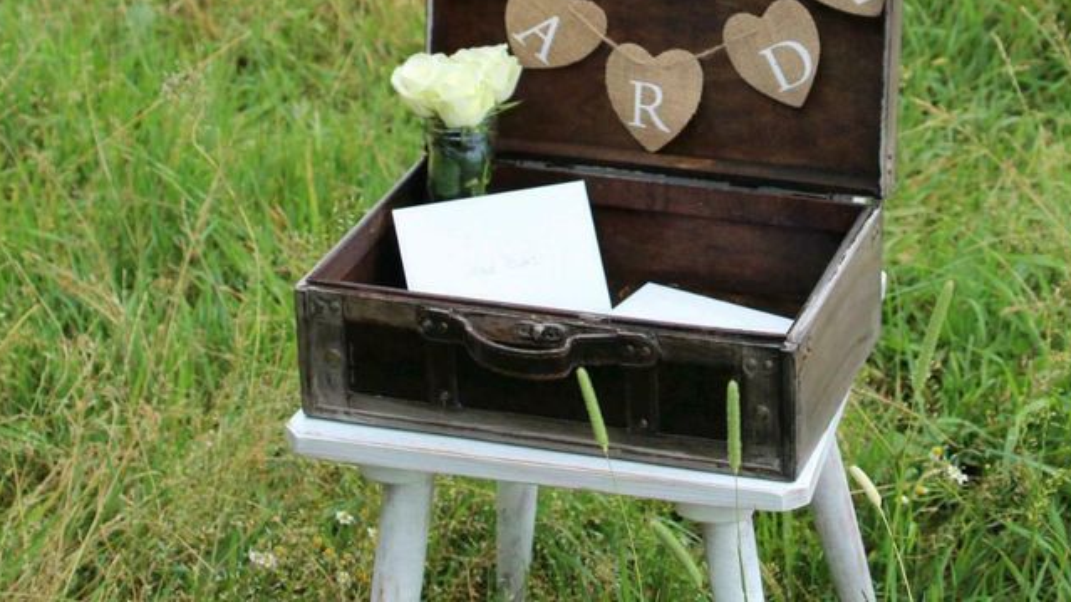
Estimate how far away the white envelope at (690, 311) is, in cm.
250.8
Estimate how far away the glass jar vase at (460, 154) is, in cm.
247.5
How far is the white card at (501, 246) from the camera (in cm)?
243.6
